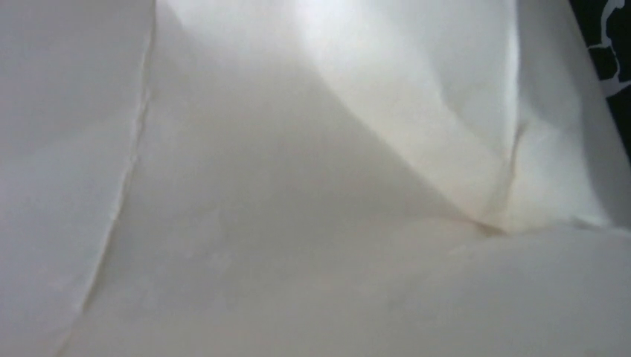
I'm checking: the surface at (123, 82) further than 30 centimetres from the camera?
No.
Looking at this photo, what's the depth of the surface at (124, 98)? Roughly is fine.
Around 14 centimetres.
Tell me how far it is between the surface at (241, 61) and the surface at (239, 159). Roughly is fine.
Around 5 centimetres.
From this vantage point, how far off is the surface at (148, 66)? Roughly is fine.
Around 15 centimetres.
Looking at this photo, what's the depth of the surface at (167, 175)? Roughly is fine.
Around 13 centimetres.
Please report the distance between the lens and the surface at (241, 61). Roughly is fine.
Around 14 centimetres.
